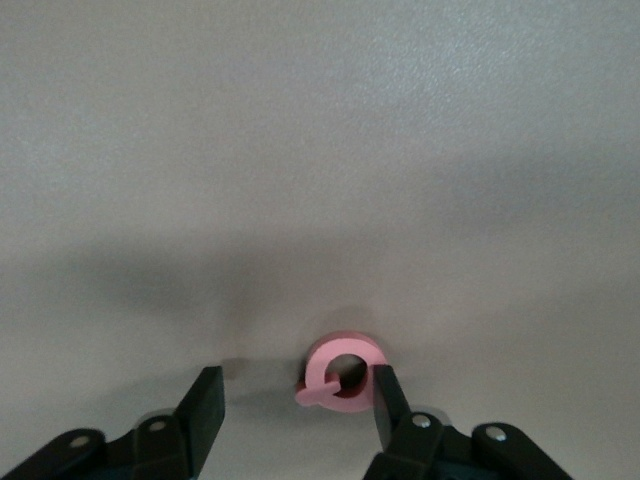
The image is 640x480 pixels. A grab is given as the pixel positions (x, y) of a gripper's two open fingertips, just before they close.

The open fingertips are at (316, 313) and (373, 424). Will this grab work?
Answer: Yes

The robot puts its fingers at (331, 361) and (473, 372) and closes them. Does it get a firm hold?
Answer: No

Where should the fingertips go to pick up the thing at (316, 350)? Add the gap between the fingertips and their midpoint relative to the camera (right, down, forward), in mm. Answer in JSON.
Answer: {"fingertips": [[337, 443], [341, 290]], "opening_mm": 67, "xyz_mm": [7, 52, 155]}

